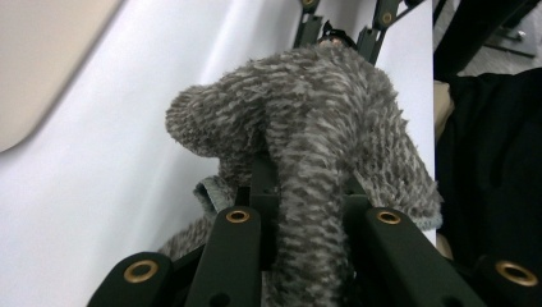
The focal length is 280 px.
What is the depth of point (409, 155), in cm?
9.1
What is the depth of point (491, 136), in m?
0.28
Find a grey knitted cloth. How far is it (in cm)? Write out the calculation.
Location: (303, 105)
Endpoints: (257, 60), (347, 248)
Size in the image = sqrt((347 - 257)^2 + (248 - 60)^2) = 208 px
Real size: about 6.3 cm
Depth = focal length * real size / size in the image = 280 * 6.3 / 208 = 8.5 cm
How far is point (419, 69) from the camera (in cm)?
23.8
